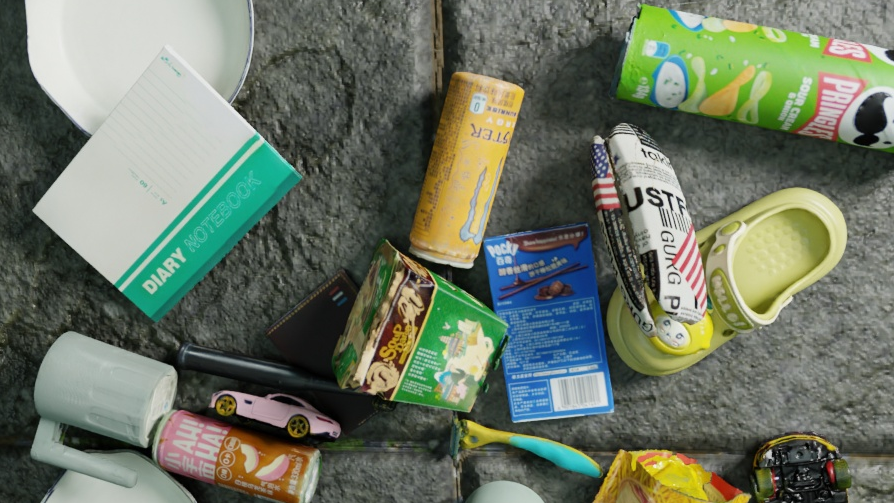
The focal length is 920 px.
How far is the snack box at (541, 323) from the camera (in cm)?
75.6
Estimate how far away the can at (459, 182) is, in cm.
72.9
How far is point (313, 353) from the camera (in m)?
0.801
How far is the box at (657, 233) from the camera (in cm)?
68.0
